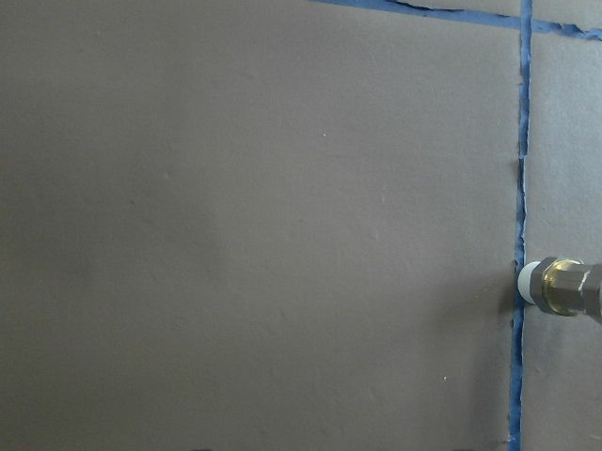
The spot at [563, 303] appears at a camera distance of 286 millimetres.
The spot at [375, 262] appears at a camera distance of 314 millimetres.
The spot at [433, 388] appears at a camera distance of 317 millimetres.
The spot at [585, 419] appears at a camera distance of 337 millimetres.
The spot at [226, 347] appears at a camera distance of 295 millimetres.
The spot at [128, 171] appears at a camera distance of 288 millimetres.
